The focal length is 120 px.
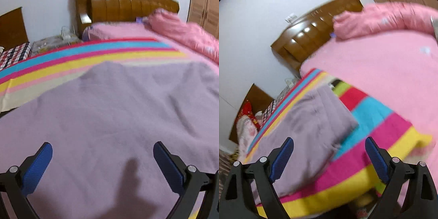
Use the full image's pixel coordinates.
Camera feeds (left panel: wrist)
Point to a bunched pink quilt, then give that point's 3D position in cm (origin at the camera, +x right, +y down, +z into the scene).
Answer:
(189, 36), at (70.1, -62.3, 75.2)

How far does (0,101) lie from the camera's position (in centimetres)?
18.6

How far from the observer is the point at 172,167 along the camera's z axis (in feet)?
0.252

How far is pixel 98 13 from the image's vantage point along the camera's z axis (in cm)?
102.1

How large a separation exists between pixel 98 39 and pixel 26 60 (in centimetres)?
71.2

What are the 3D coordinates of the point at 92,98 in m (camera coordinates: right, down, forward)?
(-0.024, -0.016, 0.172)

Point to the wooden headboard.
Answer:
[123,3]

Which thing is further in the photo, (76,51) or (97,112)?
(76,51)

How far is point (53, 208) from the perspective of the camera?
3.15 inches

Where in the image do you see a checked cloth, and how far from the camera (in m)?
[11,57], 0.758 m

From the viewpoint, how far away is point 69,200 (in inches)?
3.47

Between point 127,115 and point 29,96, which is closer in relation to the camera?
point 127,115

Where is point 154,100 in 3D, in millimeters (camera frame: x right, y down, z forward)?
(63, -13, 167)

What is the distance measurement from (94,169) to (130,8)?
1658 millimetres

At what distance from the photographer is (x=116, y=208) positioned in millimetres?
86

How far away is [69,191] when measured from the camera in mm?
95

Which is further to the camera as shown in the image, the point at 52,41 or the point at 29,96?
the point at 52,41

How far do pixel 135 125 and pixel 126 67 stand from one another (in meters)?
0.132

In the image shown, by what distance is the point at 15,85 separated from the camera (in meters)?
0.223

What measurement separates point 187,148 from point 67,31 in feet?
4.639
